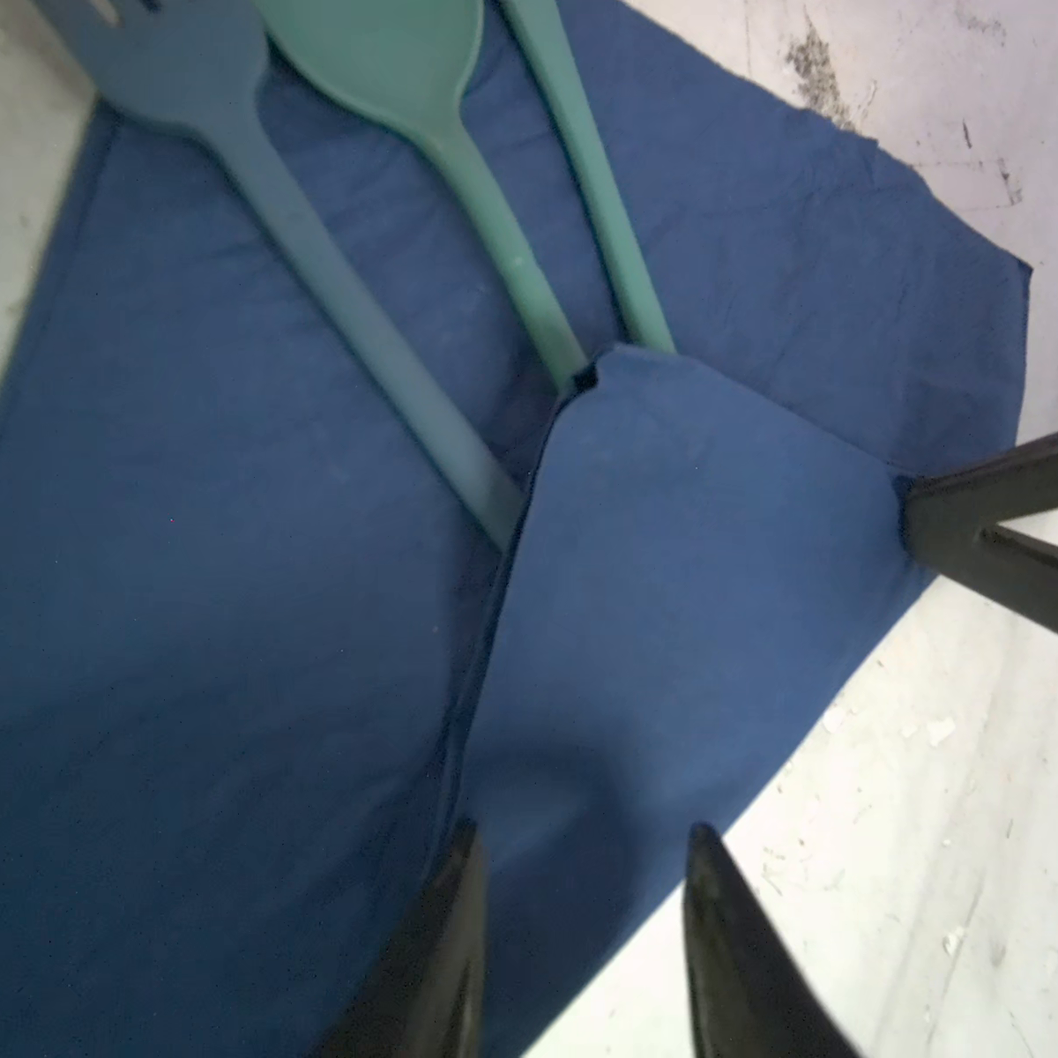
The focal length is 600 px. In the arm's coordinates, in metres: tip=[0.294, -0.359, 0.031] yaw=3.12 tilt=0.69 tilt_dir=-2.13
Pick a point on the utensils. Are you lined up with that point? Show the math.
Utensils: at (537, 294)
Spot straight below the gripper: (561, 841)
Offset right in the image ≈ -0.008 m
Offset up in the image ≈ 0.087 m
Image right, in the arm's axes = (cos(yaw), sin(yaw)) = (cos(3.12), sin(3.12)) = (-1.000, 0.022)
Image up, in the arm's axes = (-sin(yaw), cos(yaw)) = (-0.022, -1.000)
Move = offset right × image right + offset up × image up = -0.008 × (-1.000, 0.022) + 0.087 × (-0.022, -1.000) = (0.006, -0.087) m
Goal = tip + move = (0.294, -0.359) + (0.006, -0.087) = (0.300, -0.446) m
Distance to move = √(0.006² + (-0.087)²) = 0.087 m
Lined up (within 0.02 m)? 0.087 ≥ 0.02, so no
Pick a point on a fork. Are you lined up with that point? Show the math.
Fork: at (197, 64)
Spot straight below the gripper: (561, 841)
Offset right in the image ≈ -0.057 m
Offset up in the image ≈ 0.105 m
Image right, in the arm's axes = (cos(yaw), sin(yaw)) = (cos(3.12), sin(3.12)) = (-1.000, 0.022)
Image up, in the arm's axes = (-sin(yaw), cos(yaw)) = (-0.022, -1.000)
Move = offset right × image right + offset up × image up = -0.057 × (-1.000, 0.022) + 0.105 × (-0.022, -1.000) = (0.055, -0.106) m
Goal = tip + move = (0.294, -0.359) + (0.055, -0.106) = (0.349, -0.465) m
Distance to move = √(0.055² + (-0.106)²) = 0.119 m
Lined up (within 0.02 m)? 0.119 ≥ 0.02, so no
